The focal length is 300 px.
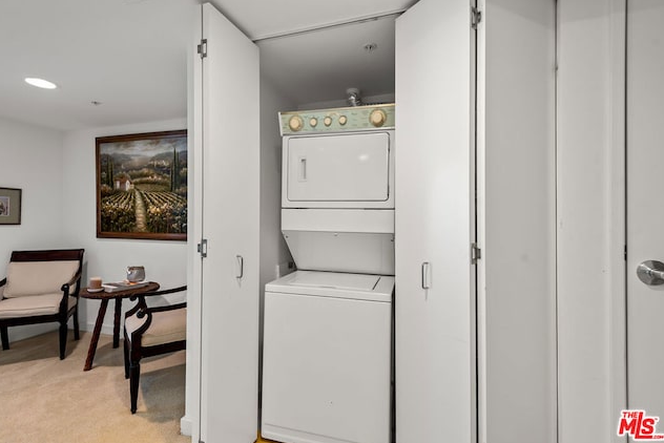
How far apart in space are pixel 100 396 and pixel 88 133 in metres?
2.84

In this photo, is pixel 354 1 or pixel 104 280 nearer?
pixel 354 1

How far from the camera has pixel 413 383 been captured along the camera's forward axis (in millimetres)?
1400

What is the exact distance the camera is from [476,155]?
118cm

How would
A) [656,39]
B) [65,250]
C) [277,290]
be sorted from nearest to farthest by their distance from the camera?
[656,39] < [277,290] < [65,250]

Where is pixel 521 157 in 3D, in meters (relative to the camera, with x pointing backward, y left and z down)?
(-1.17, -0.75, -0.25)

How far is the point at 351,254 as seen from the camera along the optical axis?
2012mm

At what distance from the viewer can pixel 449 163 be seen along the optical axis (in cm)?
125

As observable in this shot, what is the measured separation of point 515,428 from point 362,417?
71 centimetres

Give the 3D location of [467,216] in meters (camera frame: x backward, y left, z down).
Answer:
(-1.19, -0.54, -0.02)

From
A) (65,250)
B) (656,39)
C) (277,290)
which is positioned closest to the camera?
(656,39)

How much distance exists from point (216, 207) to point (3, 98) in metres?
2.66

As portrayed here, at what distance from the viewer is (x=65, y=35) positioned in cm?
161

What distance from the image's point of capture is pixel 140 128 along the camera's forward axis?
3.24 metres

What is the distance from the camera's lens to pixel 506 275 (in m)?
1.16

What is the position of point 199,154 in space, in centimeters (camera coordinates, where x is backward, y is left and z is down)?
(-137, 61, -31)

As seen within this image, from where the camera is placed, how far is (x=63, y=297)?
9.17 ft

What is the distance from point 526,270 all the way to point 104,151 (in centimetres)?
408

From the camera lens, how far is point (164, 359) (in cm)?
278

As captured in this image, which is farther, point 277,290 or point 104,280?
point 104,280

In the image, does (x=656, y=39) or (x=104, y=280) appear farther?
(x=104, y=280)

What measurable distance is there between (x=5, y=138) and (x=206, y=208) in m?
3.33

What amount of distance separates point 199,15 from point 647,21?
1789 millimetres
